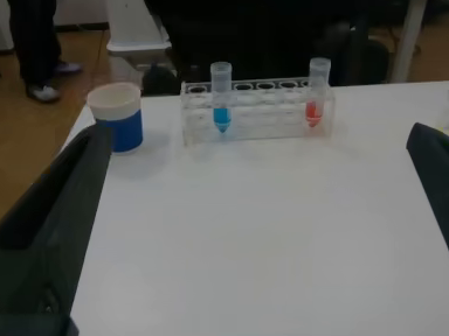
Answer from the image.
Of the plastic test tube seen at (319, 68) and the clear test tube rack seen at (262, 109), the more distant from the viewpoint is the clear test tube rack.
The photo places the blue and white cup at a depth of 523 mm.
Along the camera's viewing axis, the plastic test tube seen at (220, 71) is 547 mm out.
